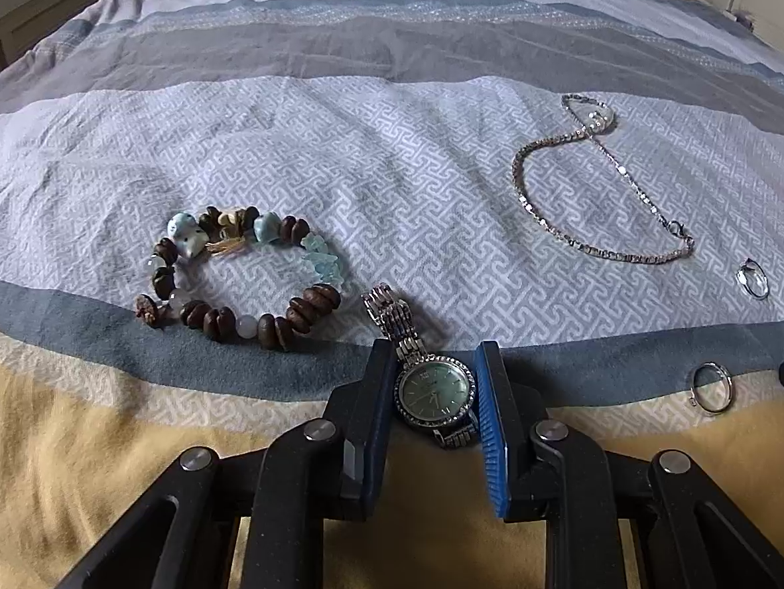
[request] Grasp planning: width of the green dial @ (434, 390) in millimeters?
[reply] 18mm
